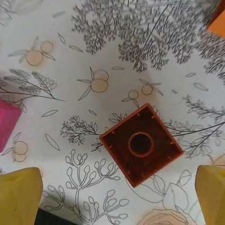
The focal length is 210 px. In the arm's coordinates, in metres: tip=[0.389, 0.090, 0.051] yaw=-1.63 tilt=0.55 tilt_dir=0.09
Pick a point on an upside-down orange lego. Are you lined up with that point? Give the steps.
Upside-down orange lego: at (140, 143)
Spot straight below the gripper: (120, 170)
Error right in the picture ≈ 0.010 m
Error up in the picture ≈ 0.013 m
Picture right, in the arm's axes = (cos(yaw), sin(yaw)) = (cos(-1.63), sin(-1.63)) = (-0.059, -0.998)
Picture up, in the arm's axes = (-sin(yaw), cos(yaw)) = (0.998, -0.059)
Move = error right × picture right + error up × picture up = 0.010 × (-0.059, -0.998) + 0.013 × (0.998, -0.059) = (0.012, -0.011) m
Target = tip + move = (0.389, 0.090) + (0.012, -0.011) = (0.401, 0.079) m
Distance to move = √(0.012² + (-0.011)²) = 0.016 m
Lined up (within 0.02 m)? 0.016 < 0.02, so yes
